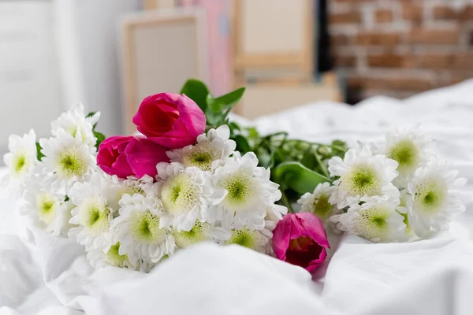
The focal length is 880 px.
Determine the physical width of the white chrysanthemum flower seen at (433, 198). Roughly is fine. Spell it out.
seven centimetres
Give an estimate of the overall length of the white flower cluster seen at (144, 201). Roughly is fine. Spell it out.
twenty-two centimetres
